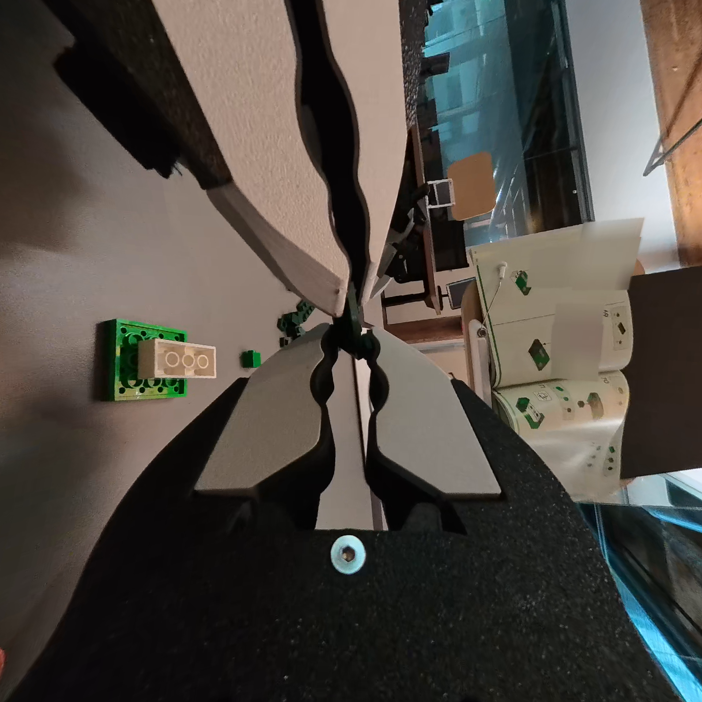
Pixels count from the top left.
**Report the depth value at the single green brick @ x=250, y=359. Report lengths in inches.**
7.5 inches

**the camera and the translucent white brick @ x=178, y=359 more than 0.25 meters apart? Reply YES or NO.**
NO

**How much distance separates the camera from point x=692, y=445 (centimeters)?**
41.0 centimeters

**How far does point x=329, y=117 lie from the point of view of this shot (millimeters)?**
82 millimeters

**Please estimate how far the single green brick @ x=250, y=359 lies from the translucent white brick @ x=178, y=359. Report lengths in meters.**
0.062 meters

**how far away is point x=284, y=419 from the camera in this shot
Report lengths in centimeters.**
7.9 centimeters

